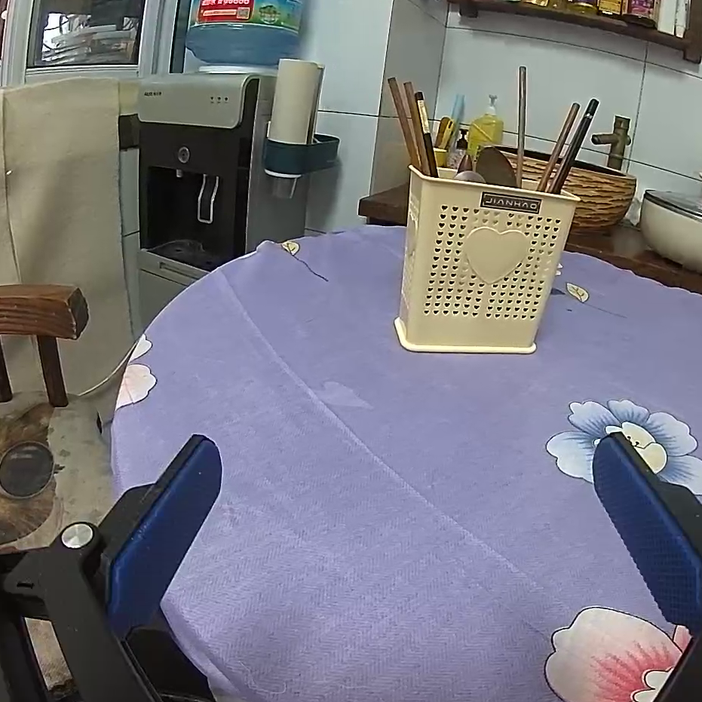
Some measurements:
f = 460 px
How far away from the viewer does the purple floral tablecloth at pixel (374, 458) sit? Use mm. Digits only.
282
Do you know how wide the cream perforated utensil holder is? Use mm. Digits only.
137
